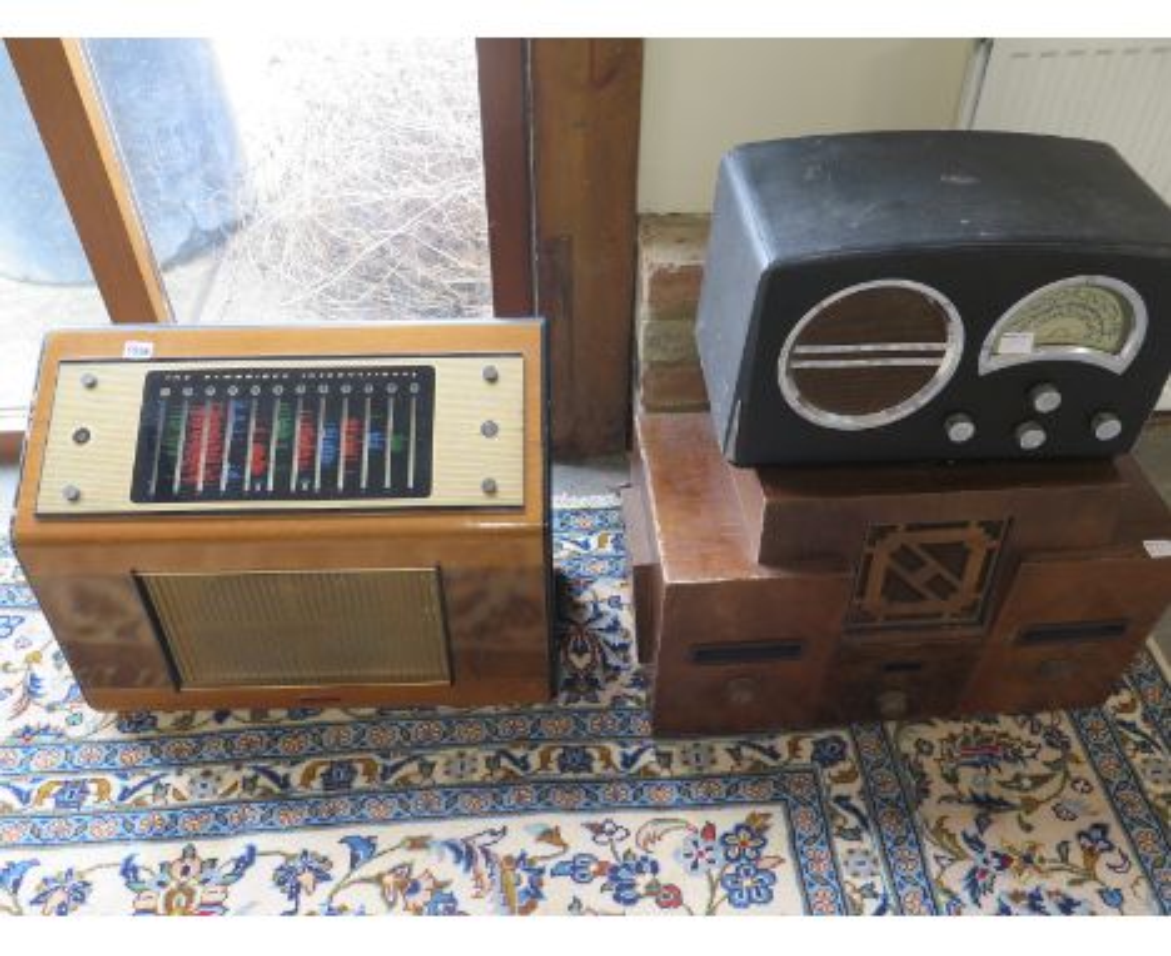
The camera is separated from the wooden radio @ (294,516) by 161.8 centimetres.
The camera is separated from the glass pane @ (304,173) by 206.8 centimetres.
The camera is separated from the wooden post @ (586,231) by 190.1 centimetres.
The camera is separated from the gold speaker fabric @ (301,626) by 172.3 centimetres.
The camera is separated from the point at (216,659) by 176.3 centimetres.
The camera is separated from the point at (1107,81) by 180.3 centimetres.
